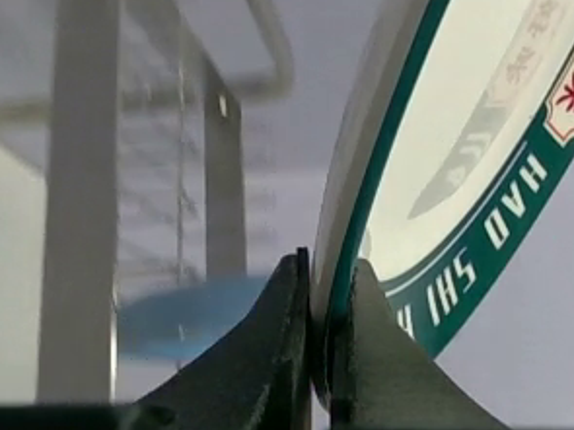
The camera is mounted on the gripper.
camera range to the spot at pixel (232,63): 71.5 centimeters
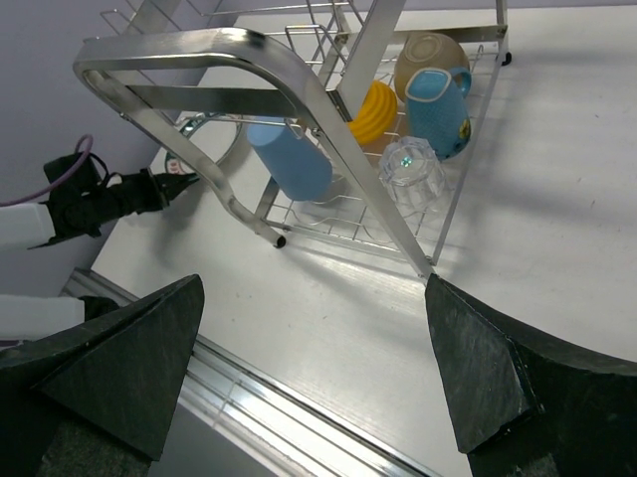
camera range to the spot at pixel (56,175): 58.6 centimeters
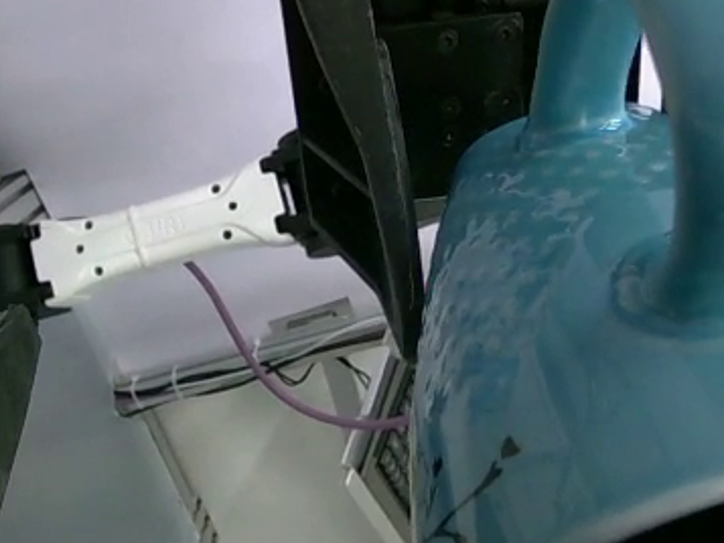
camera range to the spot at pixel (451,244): 13.8 centimeters
